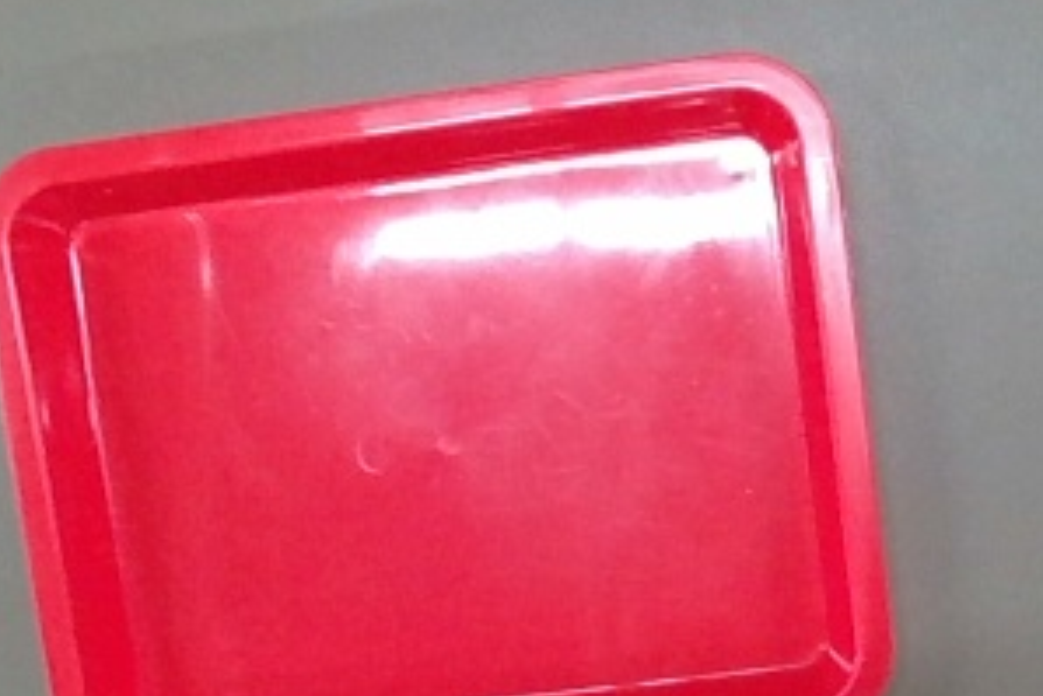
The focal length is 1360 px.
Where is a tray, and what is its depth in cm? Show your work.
Pixel: (442, 456)
Edge pixels: (20, 490), (858, 387)
Apparent span = √((858 − 20)² + (490 − 387)²) = 844 px
Real span ≈ 33.0 cm
Distance from the camera = focal length × real span ÷ apparent span = 1360 × 33.0 ÷ 844 = 53.2 cm
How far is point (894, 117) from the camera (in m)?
0.534
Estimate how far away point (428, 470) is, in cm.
55.3
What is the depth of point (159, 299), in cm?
54.8
